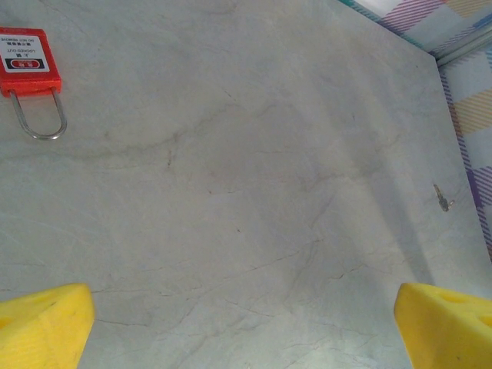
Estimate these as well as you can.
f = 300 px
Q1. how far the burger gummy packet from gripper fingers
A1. I can't see the burger gummy packet here.

